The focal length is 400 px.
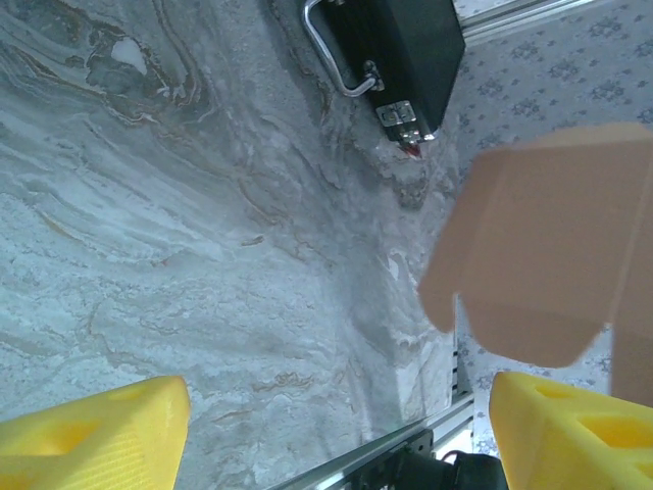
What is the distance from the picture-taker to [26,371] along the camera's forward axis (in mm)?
194

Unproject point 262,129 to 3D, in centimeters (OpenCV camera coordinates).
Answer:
(-5.6, -9.6, 32.8)

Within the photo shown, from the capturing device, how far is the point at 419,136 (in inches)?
18.40

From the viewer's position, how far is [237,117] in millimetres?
307

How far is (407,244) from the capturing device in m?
0.541

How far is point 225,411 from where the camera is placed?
29.0cm

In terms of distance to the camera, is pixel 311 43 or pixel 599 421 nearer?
pixel 599 421

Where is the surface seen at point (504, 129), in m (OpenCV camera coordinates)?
(0.336, -0.226, 0.773)

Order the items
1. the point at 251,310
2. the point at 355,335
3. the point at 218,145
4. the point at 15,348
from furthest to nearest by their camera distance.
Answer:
1. the point at 355,335
2. the point at 251,310
3. the point at 218,145
4. the point at 15,348

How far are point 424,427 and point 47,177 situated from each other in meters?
0.546

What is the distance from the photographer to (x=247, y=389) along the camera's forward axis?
1.008 feet

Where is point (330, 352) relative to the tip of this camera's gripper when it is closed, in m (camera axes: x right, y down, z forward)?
(-0.003, 0.070, 0.301)

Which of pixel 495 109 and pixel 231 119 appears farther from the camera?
pixel 495 109

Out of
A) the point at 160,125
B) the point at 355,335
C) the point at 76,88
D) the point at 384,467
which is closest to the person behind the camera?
the point at 76,88

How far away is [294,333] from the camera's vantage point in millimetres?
354

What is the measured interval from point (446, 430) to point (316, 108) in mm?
536

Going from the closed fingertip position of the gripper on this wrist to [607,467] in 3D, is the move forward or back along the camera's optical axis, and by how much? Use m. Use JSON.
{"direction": "back", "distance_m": 0.038}

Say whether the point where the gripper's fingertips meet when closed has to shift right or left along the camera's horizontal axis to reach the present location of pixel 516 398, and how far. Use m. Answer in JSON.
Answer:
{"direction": "right", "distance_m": 0.036}

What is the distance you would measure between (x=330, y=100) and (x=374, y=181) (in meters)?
0.113

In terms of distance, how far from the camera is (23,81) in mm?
197

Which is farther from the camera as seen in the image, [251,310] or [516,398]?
[251,310]

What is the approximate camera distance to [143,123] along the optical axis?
24.6cm

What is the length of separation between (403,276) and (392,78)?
0.802ft

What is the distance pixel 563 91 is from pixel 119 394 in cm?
84.6

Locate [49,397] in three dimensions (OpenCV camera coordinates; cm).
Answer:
(-14.4, 7.7, 20.1)

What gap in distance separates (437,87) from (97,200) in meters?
0.386

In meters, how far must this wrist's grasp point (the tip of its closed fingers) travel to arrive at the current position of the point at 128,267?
0.189
